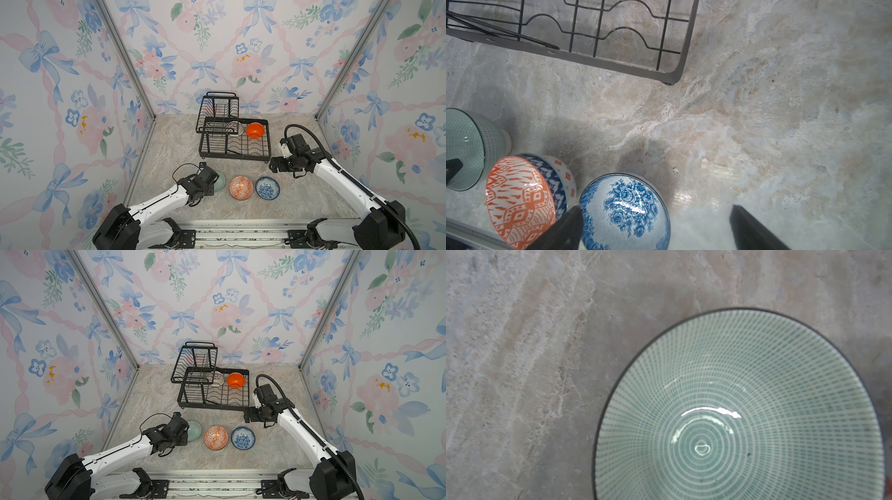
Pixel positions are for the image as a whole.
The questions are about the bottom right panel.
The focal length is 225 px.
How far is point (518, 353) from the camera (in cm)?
13.3
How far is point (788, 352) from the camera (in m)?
0.09
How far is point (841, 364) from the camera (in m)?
0.09
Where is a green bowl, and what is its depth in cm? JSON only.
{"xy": [740, 450], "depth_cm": 13.0}
